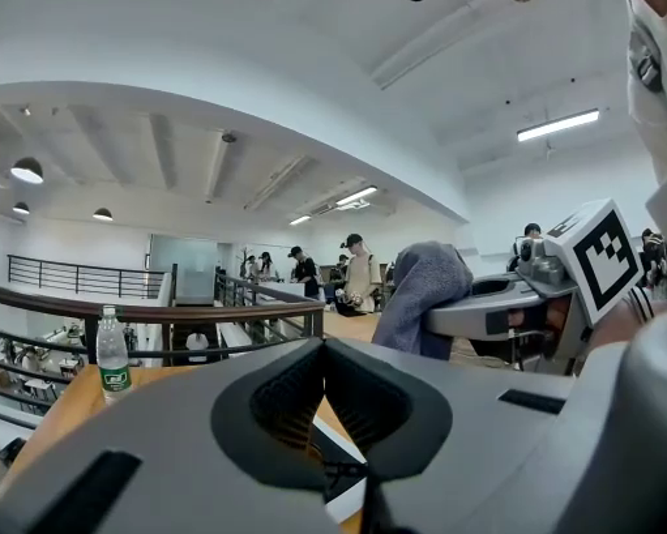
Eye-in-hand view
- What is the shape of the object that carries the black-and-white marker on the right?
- Roughly a cube
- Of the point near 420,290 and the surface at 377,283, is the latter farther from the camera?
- Yep
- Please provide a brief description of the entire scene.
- The photo shows a wide-angle view of a bright indoor space with white walls and an upper level bordered by railings. A grey gripper with dark jaws fills the foreground, and a plastic bottle stands on a wooden surface to the left. Several people are visible in the background, and a second device bearing a black-and-white marker is on the right.
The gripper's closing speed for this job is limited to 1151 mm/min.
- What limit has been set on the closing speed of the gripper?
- The closing speed is limited to 1151 mm/min.
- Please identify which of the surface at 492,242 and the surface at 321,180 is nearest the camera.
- The surface at 492,242.
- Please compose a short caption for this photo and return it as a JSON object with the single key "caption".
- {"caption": "A gripper's view of a bright indoor workspace with railings and people in the background"}
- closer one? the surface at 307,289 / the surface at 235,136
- Looks like the surface at 235,136.
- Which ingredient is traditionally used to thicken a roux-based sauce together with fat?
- Wheat flour
